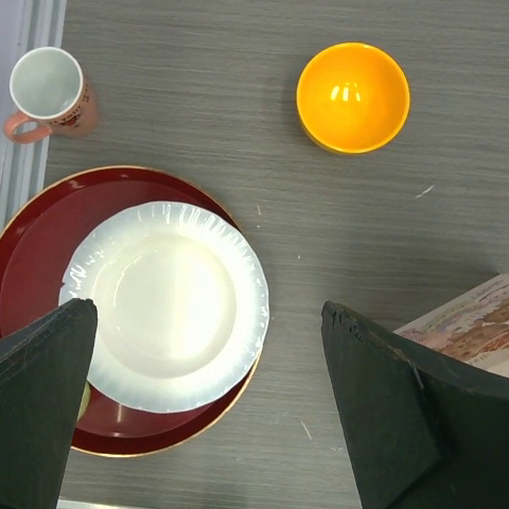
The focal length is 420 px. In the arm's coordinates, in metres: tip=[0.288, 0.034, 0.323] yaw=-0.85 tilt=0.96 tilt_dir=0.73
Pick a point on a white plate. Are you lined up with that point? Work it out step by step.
White plate: pixel (172, 278)
Spot straight below the gripper: (215, 297)
Offset right in the picture ~ -0.046 m
Offset up in the picture ~ 0.020 m
Picture right, in the arm's axes = (cos(yaw), sin(yaw)) = (cos(-0.85), sin(-0.85)) = (0.660, -0.751)
Picture up, in the arm's axes = (-sin(yaw), cos(yaw)) = (0.751, 0.660)
Move = offset right * picture right + offset up * picture up = -0.046 * (0.660, -0.751) + 0.020 * (0.751, 0.660) = (-0.015, 0.048) m
Goal = tip + move = (0.288, 0.034) + (-0.015, 0.048) = (0.273, 0.082) m
Length of the move = sqrt((-0.015)**2 + 0.048**2) = 0.050 m
Lined up (within 0.02 m)? 0.050 >= 0.02, so no
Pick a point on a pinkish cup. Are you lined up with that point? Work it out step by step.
Pinkish cup: pixel (52, 94)
Spot straight below the gripper: (215, 297)
Offset right in the picture ~ -0.160 m
Offset up in the picture ~ 0.199 m
Picture right, in the arm's axes = (cos(yaw), sin(yaw)) = (cos(-0.85), sin(-0.85)) = (0.660, -0.751)
Picture up, in the arm's axes = (-sin(yaw), cos(yaw)) = (0.751, 0.660)
Move = offset right * picture right + offset up * picture up = -0.160 * (0.660, -0.751) + 0.199 * (0.751, 0.660) = (0.044, 0.252) m
Goal = tip + move = (0.288, 0.034) + (0.044, 0.252) = (0.332, 0.286) m
Length of the move = sqrt(0.044**2 + 0.252**2) = 0.256 m
Lined up (within 0.02 m)? 0.256 >= 0.02, so no
